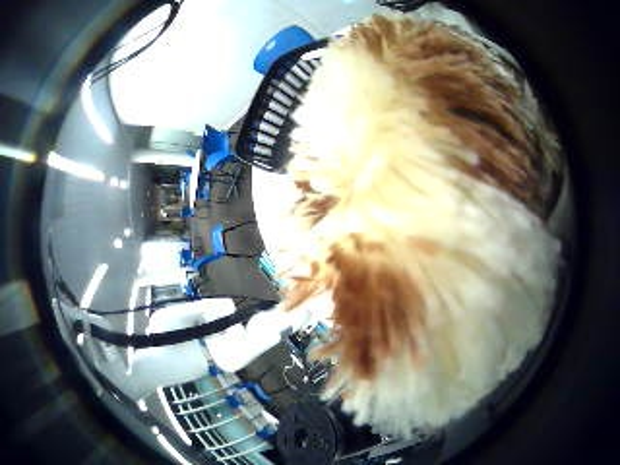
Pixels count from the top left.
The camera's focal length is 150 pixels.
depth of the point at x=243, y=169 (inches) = 95.3
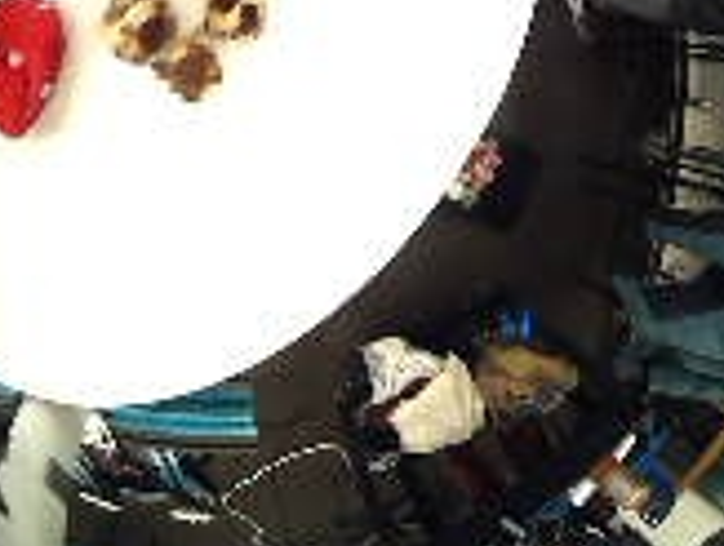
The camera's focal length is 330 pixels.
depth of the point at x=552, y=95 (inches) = 39.8
